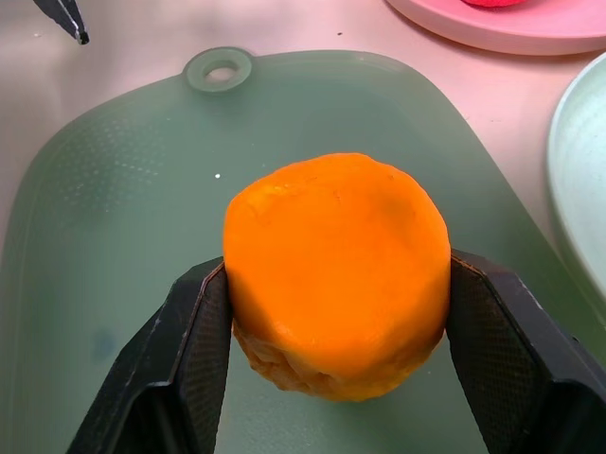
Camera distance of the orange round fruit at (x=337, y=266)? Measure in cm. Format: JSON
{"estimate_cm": 8.0}
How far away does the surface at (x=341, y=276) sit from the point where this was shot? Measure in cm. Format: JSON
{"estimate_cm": 7.9}
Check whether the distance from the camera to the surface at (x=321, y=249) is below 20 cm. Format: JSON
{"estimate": true}
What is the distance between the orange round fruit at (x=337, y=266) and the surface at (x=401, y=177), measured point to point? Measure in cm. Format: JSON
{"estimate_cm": 2.8}
